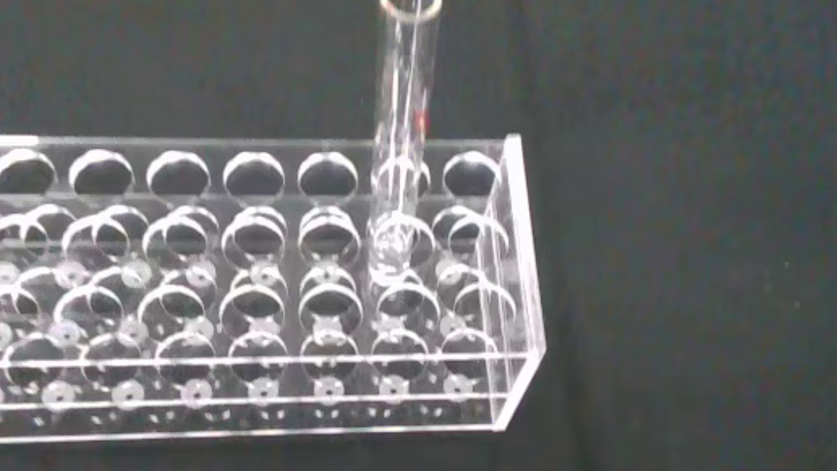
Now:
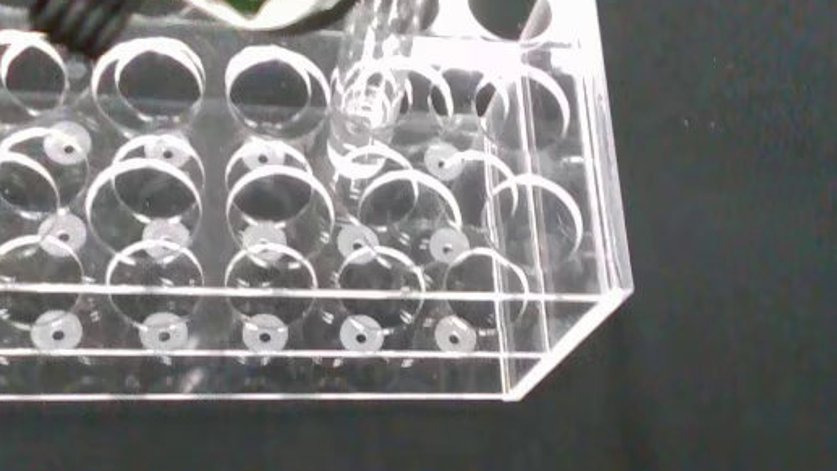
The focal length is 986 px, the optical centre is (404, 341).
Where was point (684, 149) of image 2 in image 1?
[628, 250]
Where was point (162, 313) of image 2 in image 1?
[263, 376]
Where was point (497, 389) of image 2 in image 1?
[488, 421]
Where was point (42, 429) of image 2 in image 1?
[187, 455]
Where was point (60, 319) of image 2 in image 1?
[199, 384]
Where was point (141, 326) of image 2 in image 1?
[250, 384]
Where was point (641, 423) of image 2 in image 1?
[595, 445]
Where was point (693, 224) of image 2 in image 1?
[635, 303]
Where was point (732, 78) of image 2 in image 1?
[666, 197]
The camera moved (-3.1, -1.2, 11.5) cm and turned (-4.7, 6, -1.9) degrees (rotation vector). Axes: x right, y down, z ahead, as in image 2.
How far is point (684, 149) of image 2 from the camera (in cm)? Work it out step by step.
Same point in image 1: (628, 250)
Lens distortion: small
Corrected for the turn = (628, 250) rotated by (4.7, -6, 1.9) degrees = (527, 176)
Shift in x = 527 - 684 = -157 px
Pixels from centre = 527 - 404 = 123 px
Depth = (focal length * move right - pixels from centre * move ahead) / shift = (986 * (-3.1) - 123 * 11.5) / (-157) = (-3056.6 - 1414.5) / (-157) = -4471.1 / (-157) = 28.5 cm
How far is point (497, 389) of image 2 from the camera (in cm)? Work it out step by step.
Same point in image 1: (488, 421)
Lens distortion: small
Corrected for the turn = (488, 421) rotated by (4.7, -6, 1.9) degrees = (383, 341)
Shift in x = 383 - 497 = -114 px
Pixels from centre = 383 - 404 = -21 px
Depth = (focal length * move right - pixels from centre * move ahead) / shift = (986 * (-3.1) - (-21) * 11.5) / (-114) = (-3056.6 - (-241.5)) / (-114) = -2815.1 / (-114) = 24.7 cm
